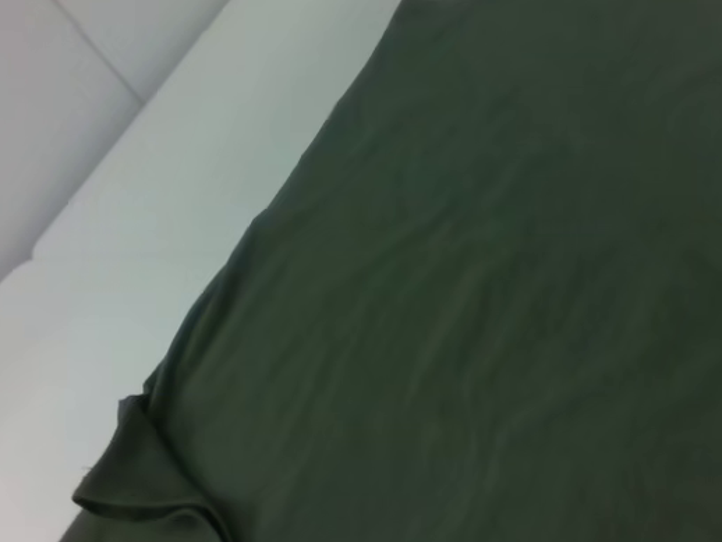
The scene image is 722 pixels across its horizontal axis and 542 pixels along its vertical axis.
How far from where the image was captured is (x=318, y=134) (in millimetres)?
646

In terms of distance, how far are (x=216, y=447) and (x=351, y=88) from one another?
1.066ft

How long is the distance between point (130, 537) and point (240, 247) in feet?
0.695

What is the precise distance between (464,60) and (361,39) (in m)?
0.157

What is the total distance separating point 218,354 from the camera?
522 millimetres

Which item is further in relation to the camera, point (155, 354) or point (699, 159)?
point (155, 354)

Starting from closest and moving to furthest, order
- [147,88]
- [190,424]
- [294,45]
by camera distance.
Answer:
[190,424]
[294,45]
[147,88]

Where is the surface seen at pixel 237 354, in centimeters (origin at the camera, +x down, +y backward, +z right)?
(5.1, -51.1, -7.5)

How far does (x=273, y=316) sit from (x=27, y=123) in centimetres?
47.5

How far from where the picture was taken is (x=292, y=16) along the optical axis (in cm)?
87.0

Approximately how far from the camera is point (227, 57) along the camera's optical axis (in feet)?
2.931

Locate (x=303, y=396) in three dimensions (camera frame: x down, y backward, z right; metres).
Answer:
(0.067, -0.452, -0.031)

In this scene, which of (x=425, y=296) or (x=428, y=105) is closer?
(x=425, y=296)

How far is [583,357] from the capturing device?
1.211ft

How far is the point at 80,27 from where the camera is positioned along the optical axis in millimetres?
891

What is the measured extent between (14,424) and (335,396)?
30.4 cm

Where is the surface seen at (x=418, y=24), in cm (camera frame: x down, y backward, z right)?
(-19.7, -67.8, 4.6)

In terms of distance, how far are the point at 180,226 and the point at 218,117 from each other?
156mm

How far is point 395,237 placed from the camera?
50.6cm

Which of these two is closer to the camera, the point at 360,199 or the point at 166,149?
the point at 360,199

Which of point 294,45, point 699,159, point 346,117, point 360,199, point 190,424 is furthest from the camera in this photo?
point 294,45

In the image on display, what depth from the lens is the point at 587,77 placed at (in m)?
0.510

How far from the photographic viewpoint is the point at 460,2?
0.671 meters
